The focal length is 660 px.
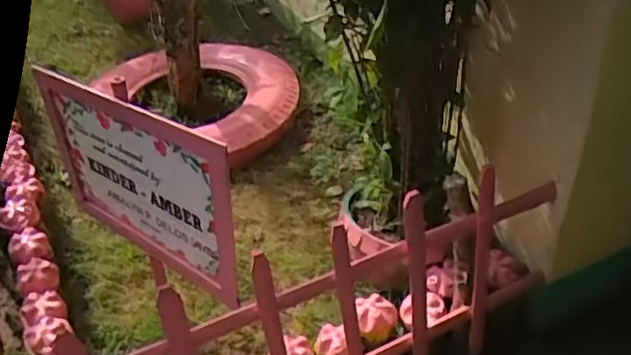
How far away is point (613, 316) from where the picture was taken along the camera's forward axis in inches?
58.11

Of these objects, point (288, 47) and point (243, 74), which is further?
point (288, 47)

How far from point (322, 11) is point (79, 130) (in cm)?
50.7

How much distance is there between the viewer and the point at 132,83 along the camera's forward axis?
219.5 cm

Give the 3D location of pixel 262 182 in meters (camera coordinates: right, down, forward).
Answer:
(-0.148, 0.013, 1.861)

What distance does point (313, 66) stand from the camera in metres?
2.269

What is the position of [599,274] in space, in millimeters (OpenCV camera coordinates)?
(621, 211, 1451)

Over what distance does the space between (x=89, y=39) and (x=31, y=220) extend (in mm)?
1203

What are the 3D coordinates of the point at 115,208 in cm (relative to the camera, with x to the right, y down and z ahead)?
(-38.8, 6.0, 128.9)

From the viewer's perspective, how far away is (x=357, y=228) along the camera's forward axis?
56.64 inches

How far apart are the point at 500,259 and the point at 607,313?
1.104 ft

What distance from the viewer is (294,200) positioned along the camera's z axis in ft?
5.878

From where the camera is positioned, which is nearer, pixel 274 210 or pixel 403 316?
pixel 403 316

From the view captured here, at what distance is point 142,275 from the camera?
158.0 centimetres

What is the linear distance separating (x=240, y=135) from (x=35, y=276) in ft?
2.393

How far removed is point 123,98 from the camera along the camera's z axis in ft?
3.558

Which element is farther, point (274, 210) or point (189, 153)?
point (274, 210)

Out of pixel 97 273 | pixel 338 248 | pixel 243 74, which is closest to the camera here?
pixel 338 248

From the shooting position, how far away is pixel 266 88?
207.4 cm

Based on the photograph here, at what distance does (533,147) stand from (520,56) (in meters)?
0.249

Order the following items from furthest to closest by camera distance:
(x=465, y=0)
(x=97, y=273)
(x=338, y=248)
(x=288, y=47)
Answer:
(x=288, y=47), (x=97, y=273), (x=465, y=0), (x=338, y=248)

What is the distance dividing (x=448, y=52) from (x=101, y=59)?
1613 millimetres

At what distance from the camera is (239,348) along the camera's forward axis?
1.405 m
